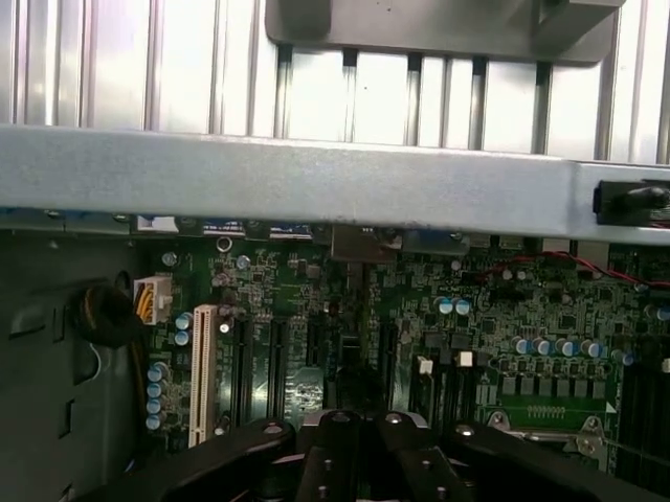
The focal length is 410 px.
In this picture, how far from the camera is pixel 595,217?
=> 8.5 cm
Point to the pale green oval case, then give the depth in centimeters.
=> not in view
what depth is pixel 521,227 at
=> 8.4 cm
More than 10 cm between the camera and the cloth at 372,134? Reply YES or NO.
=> can't see any cloth
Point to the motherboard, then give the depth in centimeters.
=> 471,324, 23.5 cm
